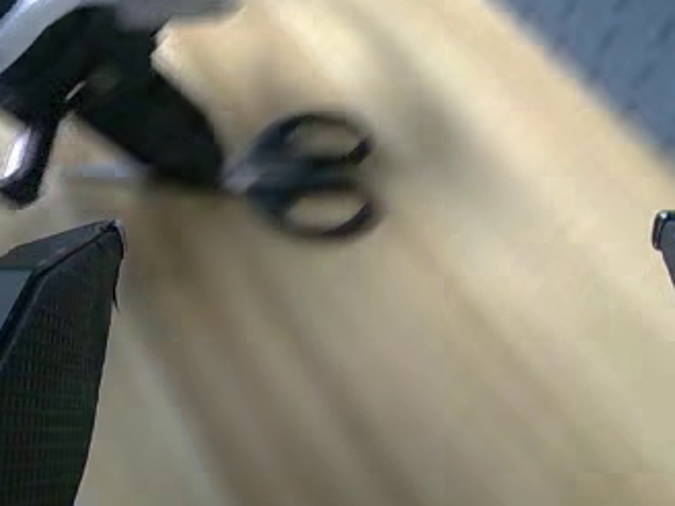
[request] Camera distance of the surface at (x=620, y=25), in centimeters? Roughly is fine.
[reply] I'd say 34 centimeters.
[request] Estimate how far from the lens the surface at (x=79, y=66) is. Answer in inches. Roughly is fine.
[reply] Somewhere near 11 inches.
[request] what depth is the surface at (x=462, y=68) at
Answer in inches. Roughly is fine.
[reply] 15 inches, roughly.
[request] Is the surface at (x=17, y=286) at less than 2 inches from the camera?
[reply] no
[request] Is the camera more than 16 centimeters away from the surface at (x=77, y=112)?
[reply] yes
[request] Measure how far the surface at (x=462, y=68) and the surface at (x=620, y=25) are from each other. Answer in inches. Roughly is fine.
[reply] I'd say 3 inches.
